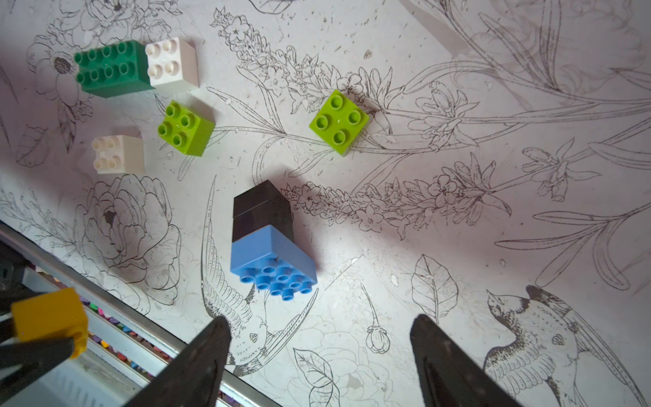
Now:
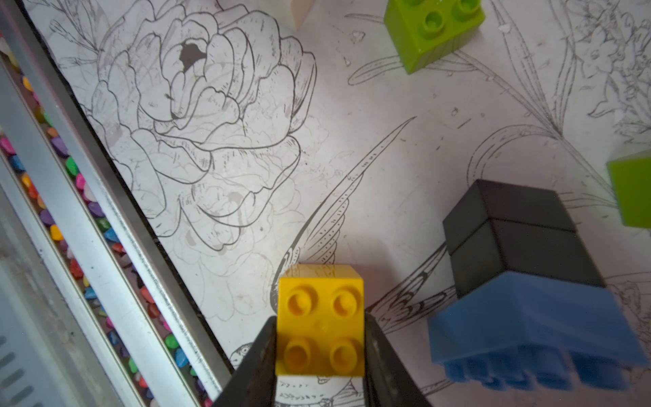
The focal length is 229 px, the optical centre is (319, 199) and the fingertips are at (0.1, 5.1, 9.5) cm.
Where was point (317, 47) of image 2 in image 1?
[157, 173]
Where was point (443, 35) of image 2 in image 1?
[188, 140]
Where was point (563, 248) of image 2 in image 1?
[262, 214]
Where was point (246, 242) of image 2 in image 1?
[181, 291]
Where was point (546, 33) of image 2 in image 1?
[248, 89]
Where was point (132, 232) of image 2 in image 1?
[134, 322]
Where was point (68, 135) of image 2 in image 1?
[84, 292]
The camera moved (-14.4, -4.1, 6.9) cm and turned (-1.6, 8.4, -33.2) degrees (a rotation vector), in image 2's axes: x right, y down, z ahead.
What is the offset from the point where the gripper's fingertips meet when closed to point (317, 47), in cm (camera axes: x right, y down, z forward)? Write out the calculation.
Match in image 1: (157, 173)
Lens distortion: small
Without the rotation = (157, 173) rotated by (1.6, -8.4, 33.2) degrees = (151, 58)
Shift in x = 151 - 317 = -166 px
Pixels from centre = 151 - 319 = -168 px
Depth = (focal length * move right - pixels from centre * move ahead) / shift = (229 * (-14.4) - (-168) * 6.9) / (-166) = (-3297.6 - (-1159.2)) / (-166) = -2138.4 / (-166) = 12.9 cm
Right of the camera ~ -0.1 cm
Down from the camera ~ -7.9 cm
From the fingertips = (right, down, depth) - fingertips = (-0.1, -7.9, 12.9) - (0.1, 5.1, 9.5) = (-0.2, -13.0, 3.4) cm
Between the fingers? no
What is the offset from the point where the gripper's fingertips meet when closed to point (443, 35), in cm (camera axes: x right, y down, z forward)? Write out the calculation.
Match in image 1: (188, 140)
Lens distortion: small
Without the rotation = (188, 140) rotated by (1.6, -8.4, 33.2) degrees = (203, 49)
Shift in x = 203 - 443 = -240 px
Pixels from centre = 203 - 319 = -116 px
Depth = (focal length * move right - pixels from centre * move ahead) / shift = (229 * (-14.4) - (-116) * 6.9) / (-240) = (-3297.6 - (-800.4)) / (-240) = -2497.2 / (-240) = 10.4 cm
Right of the camera ~ 5.6 cm
Down from the camera ~ -6.9 cm
From the fingertips = (right, down, depth) - fingertips = (5.6, -6.9, 10.4) - (0.1, 5.1, 9.5) = (5.5, -12.0, 0.9) cm
Between the fingers? no
